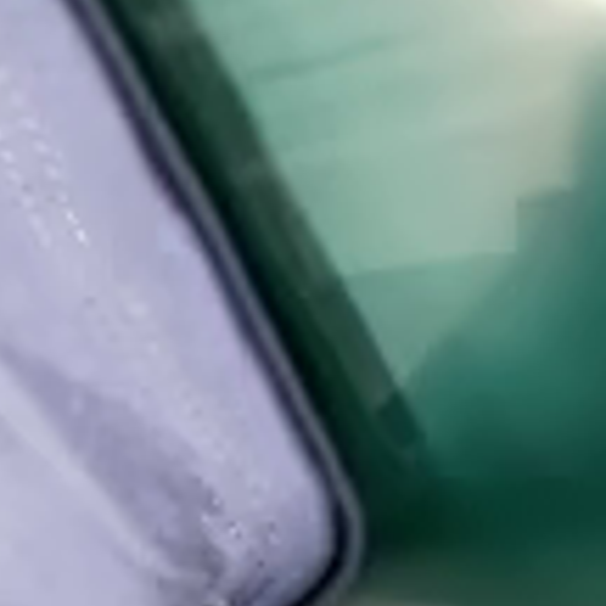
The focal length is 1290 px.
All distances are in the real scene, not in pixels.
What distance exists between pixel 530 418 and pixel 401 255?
21 mm

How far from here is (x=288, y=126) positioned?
125 millimetres

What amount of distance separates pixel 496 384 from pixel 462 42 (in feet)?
0.113

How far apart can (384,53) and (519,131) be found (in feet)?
0.044

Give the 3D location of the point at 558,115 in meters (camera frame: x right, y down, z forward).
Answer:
(0.021, -0.015, 0.112)

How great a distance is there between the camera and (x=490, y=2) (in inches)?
4.31

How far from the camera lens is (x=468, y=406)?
0.132 metres

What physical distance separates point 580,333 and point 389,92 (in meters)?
0.028

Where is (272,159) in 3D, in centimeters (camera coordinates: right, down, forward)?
(-0.3, -1.4, 12.8)

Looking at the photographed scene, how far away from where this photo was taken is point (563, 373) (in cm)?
12.4

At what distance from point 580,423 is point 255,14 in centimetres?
4.9

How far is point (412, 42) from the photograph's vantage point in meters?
0.115

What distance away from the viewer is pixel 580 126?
11.1 cm

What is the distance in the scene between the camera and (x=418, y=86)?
0.116 metres

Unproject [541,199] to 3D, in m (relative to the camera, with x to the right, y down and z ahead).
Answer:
(0.020, -0.009, 0.116)

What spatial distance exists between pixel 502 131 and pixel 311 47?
0.019m

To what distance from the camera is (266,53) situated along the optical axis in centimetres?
12.2

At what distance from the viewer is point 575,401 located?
0.411 ft
